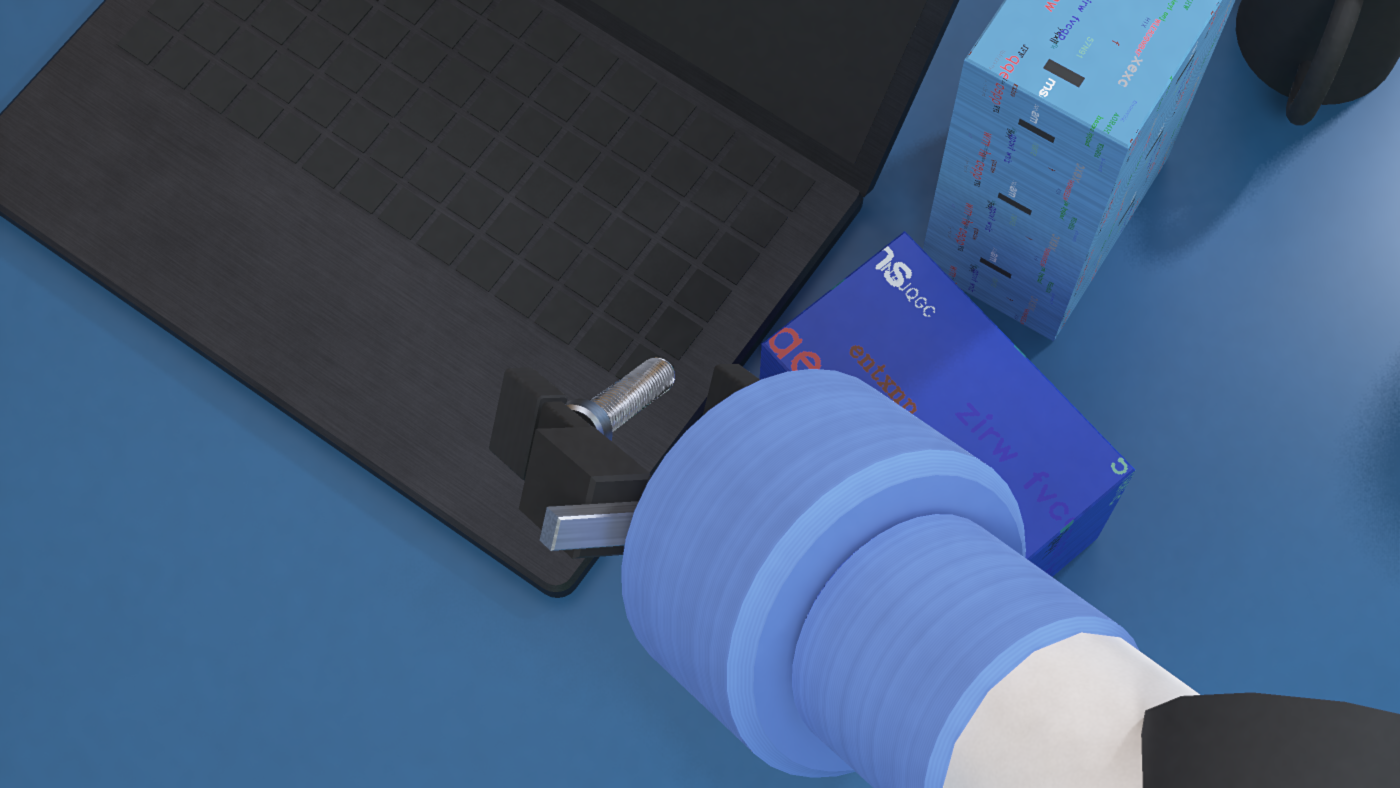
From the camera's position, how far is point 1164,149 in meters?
0.841

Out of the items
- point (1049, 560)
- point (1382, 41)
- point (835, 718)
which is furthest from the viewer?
point (1382, 41)

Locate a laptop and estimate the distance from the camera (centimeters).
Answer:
(462,203), 86.2 centimeters

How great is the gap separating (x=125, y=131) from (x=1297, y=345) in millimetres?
465

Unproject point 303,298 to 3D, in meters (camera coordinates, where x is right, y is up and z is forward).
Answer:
(-0.152, 0.037, 0.849)

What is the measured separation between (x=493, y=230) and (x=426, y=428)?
84mm

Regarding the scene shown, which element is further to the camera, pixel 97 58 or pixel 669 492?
pixel 97 58

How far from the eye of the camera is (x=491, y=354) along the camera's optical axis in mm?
841

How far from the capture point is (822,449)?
1.529 ft

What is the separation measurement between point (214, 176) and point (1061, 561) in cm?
35.9

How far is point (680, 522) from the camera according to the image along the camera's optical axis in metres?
0.475

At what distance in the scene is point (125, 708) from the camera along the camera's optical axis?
2.640ft

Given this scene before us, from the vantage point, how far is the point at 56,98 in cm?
88.0

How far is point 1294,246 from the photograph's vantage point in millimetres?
869

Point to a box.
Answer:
(1061, 143)

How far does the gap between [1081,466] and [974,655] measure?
33.5cm

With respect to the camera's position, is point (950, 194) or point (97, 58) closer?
point (950, 194)

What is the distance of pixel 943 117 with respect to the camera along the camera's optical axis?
89.0 centimetres

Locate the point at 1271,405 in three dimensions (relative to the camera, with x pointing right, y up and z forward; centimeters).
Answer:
(21.8, -0.4, 84.5)
